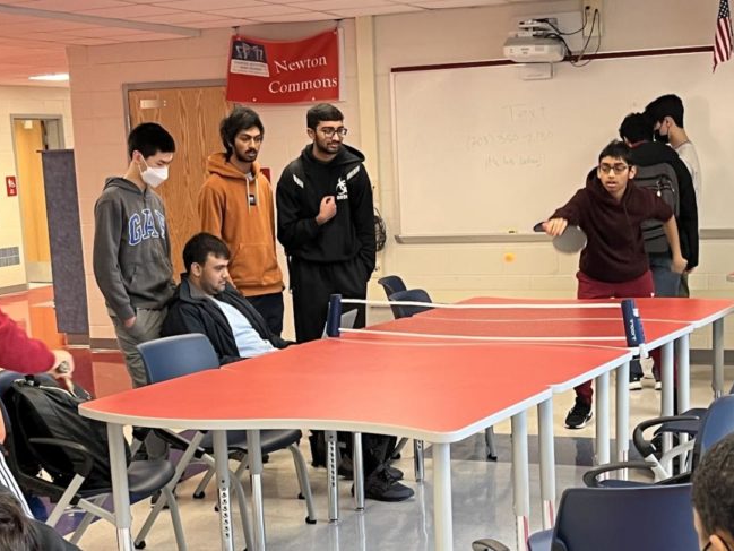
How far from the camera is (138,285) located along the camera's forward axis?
14.8 feet

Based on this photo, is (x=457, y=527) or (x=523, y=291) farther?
(x=523, y=291)

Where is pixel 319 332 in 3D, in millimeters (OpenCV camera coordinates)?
(-223, 266, 4976)

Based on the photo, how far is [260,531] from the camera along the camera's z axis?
3780 millimetres

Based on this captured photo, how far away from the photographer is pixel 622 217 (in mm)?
5291

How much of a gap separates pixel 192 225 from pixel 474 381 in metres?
5.46

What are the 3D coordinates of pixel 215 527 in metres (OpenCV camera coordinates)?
(-0.62, 1.03, 4.33)

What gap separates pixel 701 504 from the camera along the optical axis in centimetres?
142

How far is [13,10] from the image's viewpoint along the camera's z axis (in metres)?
6.50

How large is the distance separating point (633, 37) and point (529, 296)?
184 centimetres

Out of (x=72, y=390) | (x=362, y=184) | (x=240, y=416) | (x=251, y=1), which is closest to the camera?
(x=240, y=416)

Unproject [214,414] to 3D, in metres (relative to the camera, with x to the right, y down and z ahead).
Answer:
(-0.43, 0.39, 2.99)

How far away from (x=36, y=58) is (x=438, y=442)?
803cm

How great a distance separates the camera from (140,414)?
3038 mm

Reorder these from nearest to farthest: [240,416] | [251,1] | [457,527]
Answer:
[240,416]
[457,527]
[251,1]

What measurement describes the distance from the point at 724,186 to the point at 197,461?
385 cm

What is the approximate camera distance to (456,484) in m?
4.77

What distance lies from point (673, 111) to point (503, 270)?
5.17 ft

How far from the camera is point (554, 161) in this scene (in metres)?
7.07

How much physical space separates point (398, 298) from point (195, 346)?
1.44 metres

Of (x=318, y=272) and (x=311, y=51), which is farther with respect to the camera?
(x=311, y=51)

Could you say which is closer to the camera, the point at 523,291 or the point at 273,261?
the point at 273,261

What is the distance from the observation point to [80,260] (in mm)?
8975
